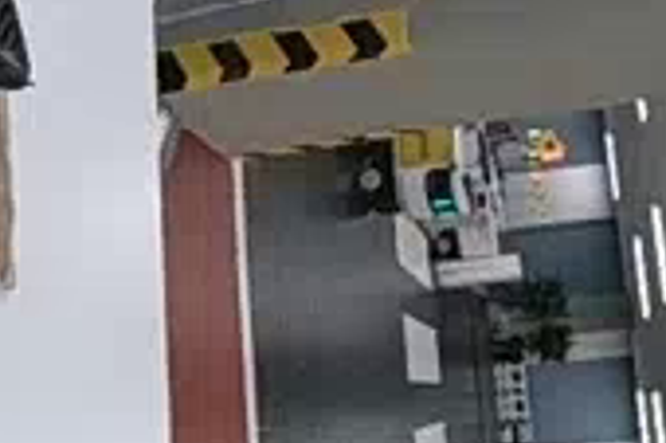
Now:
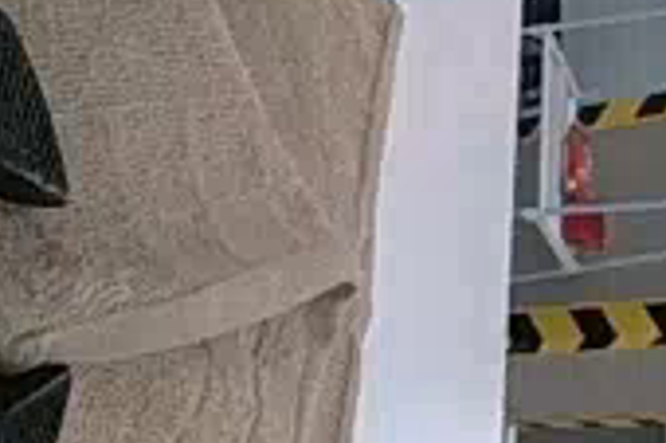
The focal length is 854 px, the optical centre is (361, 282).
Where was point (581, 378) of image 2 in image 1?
[290, 97]
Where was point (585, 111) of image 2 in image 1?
out of view
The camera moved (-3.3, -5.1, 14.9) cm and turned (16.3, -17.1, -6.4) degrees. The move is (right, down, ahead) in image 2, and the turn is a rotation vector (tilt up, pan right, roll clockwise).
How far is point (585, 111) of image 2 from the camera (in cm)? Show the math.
Same point in image 1: out of view, so can't triangulate
Estimated depth ~ 241.9 cm
